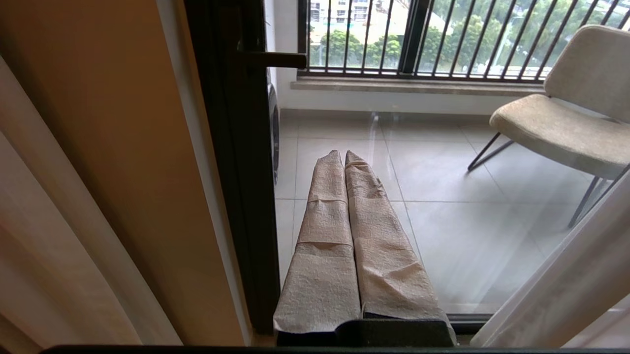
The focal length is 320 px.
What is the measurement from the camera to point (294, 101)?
2.057 metres

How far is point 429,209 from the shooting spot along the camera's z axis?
1.624m

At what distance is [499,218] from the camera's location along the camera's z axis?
160.1 centimetres

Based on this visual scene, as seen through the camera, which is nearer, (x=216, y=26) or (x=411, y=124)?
(x=216, y=26)

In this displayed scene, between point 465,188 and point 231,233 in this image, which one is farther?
point 465,188

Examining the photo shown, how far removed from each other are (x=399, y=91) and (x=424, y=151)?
43.0 cm

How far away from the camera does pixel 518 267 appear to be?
1.406 m

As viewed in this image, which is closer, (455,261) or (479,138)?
(455,261)

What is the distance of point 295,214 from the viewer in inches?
60.93

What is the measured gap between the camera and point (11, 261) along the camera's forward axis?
0.479 metres

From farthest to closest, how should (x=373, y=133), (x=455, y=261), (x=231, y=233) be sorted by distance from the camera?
(x=373, y=133) → (x=455, y=261) → (x=231, y=233)

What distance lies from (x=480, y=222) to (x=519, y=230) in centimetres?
18.6

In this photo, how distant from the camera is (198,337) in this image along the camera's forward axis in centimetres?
93.5

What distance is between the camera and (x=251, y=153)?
2.058 feet

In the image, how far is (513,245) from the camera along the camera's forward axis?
1.489 meters

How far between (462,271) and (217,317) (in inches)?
41.15

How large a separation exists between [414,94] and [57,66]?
1.979 m

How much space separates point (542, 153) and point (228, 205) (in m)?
1.506

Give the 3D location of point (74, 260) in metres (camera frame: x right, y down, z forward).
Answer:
(-0.392, 0.118, 0.513)

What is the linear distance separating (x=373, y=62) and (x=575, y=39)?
41.60 inches

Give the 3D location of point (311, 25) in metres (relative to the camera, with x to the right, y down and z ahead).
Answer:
(-0.030, -0.970, 1.897)

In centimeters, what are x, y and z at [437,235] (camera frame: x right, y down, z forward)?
(57.5, 23.0, 151.9)

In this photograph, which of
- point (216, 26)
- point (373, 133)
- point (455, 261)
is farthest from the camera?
point (373, 133)
